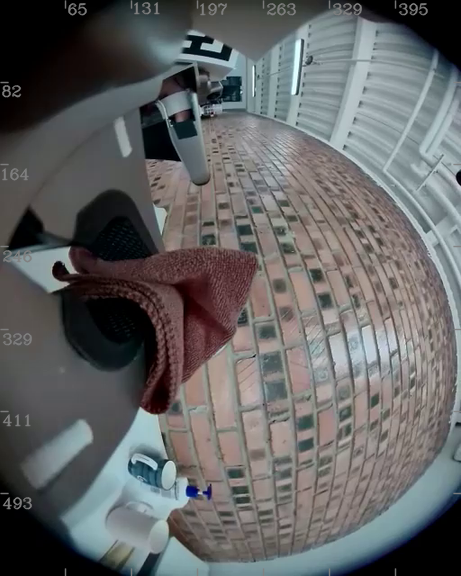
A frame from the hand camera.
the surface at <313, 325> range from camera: 0.309 meters.
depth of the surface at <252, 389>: 0.265 meters.
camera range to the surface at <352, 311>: 0.315 meters.
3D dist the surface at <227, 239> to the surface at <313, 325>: 0.351 meters.
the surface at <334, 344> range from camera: 0.288 meters.
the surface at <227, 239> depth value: 0.415 meters.
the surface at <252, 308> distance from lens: 0.334 meters.
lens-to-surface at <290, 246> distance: 0.396 meters.
